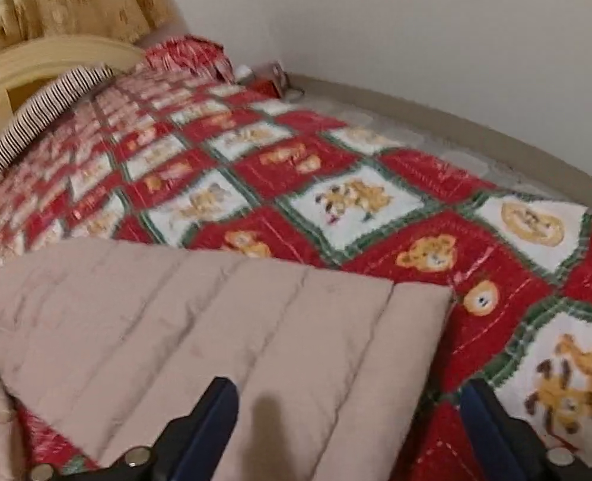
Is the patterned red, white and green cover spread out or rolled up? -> The patterned cover is spread out over the bed.
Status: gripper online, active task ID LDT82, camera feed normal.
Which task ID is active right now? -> The active task ID is LDT82.
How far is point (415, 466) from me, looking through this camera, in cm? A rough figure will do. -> 11 cm
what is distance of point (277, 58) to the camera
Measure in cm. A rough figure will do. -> 176 cm
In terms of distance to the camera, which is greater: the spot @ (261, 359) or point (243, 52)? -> Point (243, 52)
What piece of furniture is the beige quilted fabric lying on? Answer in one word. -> Bed
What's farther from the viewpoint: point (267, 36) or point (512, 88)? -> Point (267, 36)
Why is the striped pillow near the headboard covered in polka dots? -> It has stripes, not polka dots.
